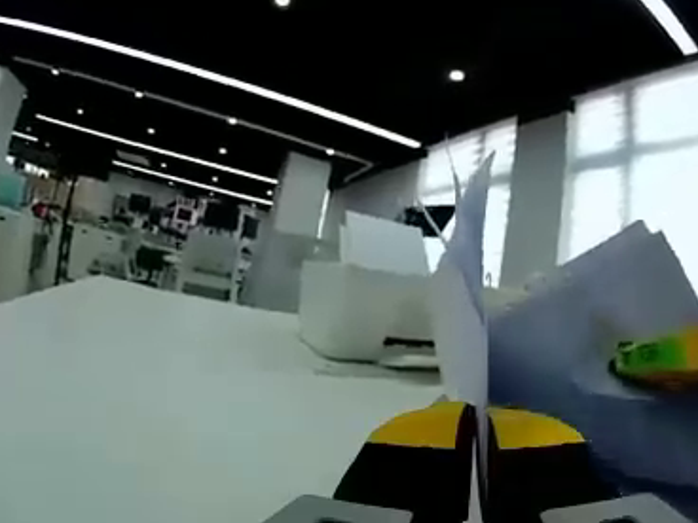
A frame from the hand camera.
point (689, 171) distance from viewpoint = 183.2 centimeters
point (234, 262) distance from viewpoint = 307.0 centimeters
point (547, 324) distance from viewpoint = 16.9 centimeters
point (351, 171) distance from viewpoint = 662.1 centimeters
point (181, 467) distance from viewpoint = 20.5 centimeters
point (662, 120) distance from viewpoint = 204.2 centimeters
